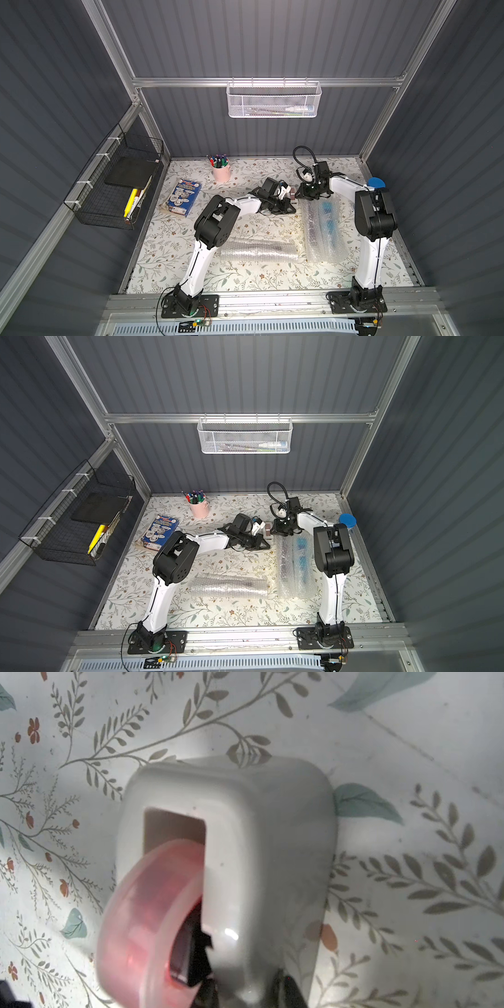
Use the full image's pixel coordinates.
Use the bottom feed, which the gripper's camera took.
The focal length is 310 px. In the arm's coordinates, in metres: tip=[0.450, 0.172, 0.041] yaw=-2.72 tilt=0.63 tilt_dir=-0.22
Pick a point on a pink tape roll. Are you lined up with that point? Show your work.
Pink tape roll: pixel (149, 940)
Going straight down, the gripper lands at: (254, 995)
Gap right in the picture ~ -0.016 m
Gap up in the picture ~ 0.023 m
Picture right, in the arm's axes = (cos(yaw), sin(yaw)) = (cos(-2.72), sin(-2.72)) = (-0.912, -0.409)
Picture up, in the arm's axes = (-sin(yaw), cos(yaw)) = (0.409, -0.912)
Move = gap right * picture right + gap up * picture up = -0.016 * (-0.912, -0.409) + 0.023 * (0.409, -0.912) = (0.024, -0.014) m
Goal = tip + move = (0.450, 0.172) + (0.024, -0.014) = (0.474, 0.158) m
Distance to move = sqrt(0.024**2 + (-0.014)**2) = 0.028 m
Lined up (within 0.02 m)? 0.028 >= 0.02, so no
